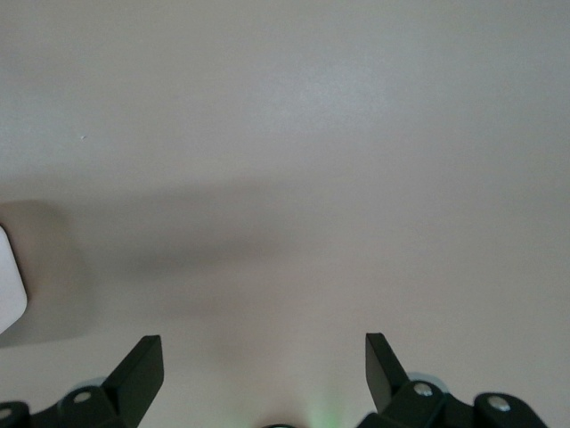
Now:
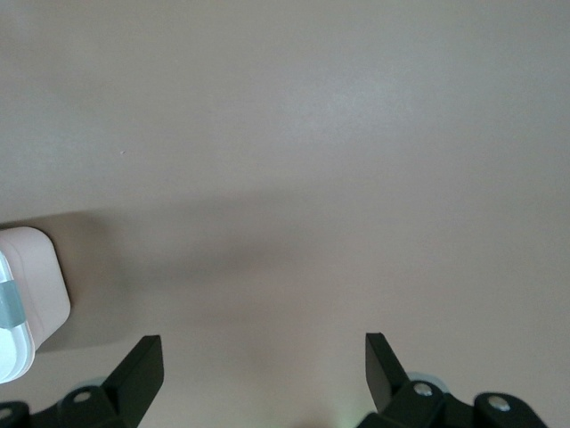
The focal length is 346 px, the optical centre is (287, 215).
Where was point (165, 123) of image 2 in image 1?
[129, 107]
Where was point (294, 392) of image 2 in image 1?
[264, 385]
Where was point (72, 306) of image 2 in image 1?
[29, 300]
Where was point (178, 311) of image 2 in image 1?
[144, 304]
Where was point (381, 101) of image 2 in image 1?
[355, 91]
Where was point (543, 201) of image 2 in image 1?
[511, 196]
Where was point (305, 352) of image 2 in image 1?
[275, 345]
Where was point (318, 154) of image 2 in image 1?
[290, 144]
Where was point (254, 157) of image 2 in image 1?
[224, 145]
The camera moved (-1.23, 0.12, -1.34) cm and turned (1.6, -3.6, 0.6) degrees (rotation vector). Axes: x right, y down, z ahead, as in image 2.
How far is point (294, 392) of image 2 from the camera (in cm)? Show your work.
Match in image 1: (264, 385)
Lens distortion: small
Corrected for the turn = (264, 385) rotated by (-1.6, 3.6, -0.6) degrees = (287, 397)
Parallax in x = 287 − 294 = -7 px, too small to triangulate
Depth by eye ≈ 66.6 cm
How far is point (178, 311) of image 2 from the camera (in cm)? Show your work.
Match in image 1: (144, 304)
Lens distortion: small
Corrected for the turn = (144, 304) rotated by (-1.6, 3.6, -0.6) degrees = (169, 314)
Parallax in x = 169 − 178 = -9 px, too small to triangulate
Depth by eye ≈ 63.8 cm
